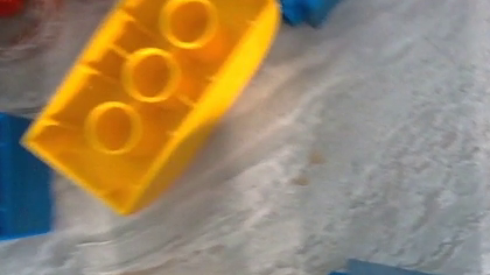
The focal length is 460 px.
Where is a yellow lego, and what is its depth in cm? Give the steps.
Position in the image: (186, 37)
Edges: (95, 34), (218, 118)
Span in pixels = sqrt((218 - 95)^2 + (118 - 34)^2) = 149 px
Real span: about 3.5 cm
Depth = focal length * real span / span in pixels = 460 * 3.5 / 149 = 10.8 cm
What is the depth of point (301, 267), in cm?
13.1
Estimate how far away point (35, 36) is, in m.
0.134
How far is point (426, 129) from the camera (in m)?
0.127
